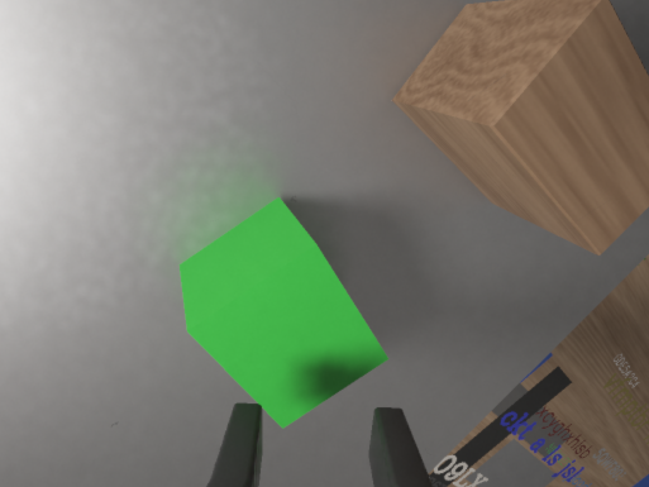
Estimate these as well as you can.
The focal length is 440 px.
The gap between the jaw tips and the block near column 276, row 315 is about 35 mm.
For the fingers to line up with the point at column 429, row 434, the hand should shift 71 mm to the right.
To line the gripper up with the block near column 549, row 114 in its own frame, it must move 82 mm up.
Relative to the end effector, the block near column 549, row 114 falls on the right.
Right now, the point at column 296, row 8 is 127 mm from the gripper tips.
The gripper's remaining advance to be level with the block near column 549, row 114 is 29 mm.
